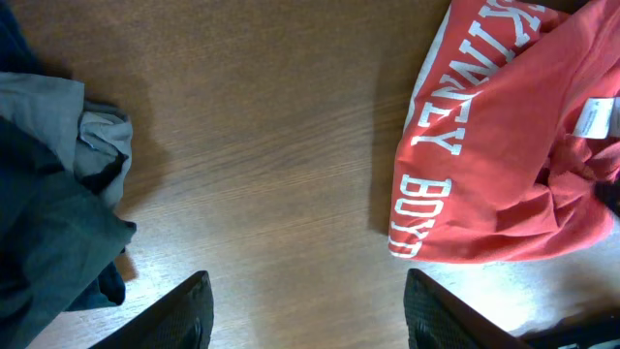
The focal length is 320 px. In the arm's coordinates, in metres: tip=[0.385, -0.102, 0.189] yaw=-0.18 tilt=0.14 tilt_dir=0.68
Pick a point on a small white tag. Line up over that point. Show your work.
Small white tag: at (593, 124)
Where the gripper would land: (289, 136)
Offset right in the picture ~ 0.249 m
Offset up in the picture ~ 0.019 m
Picture right, in the arm's axes = (cos(yaw), sin(yaw)) = (cos(-0.18), sin(-0.18)) = (0.984, -0.179)
Picture up, in the arm's axes = (-sin(yaw), cos(yaw)) = (0.179, 0.984)
Move = offset right * picture right + offset up * picture up = 0.249 * (0.984, -0.179) + 0.019 * (0.179, 0.984) = (0.248, -0.026) m
Target = tip + move = (0.385, -0.102) + (0.248, -0.026) = (0.633, -0.128) m
Distance to move = sqrt(0.248**2 + (-0.026)**2) = 0.249 m
Lined up to begin with (within 0.02 m)? 0.249 >= 0.02, so no
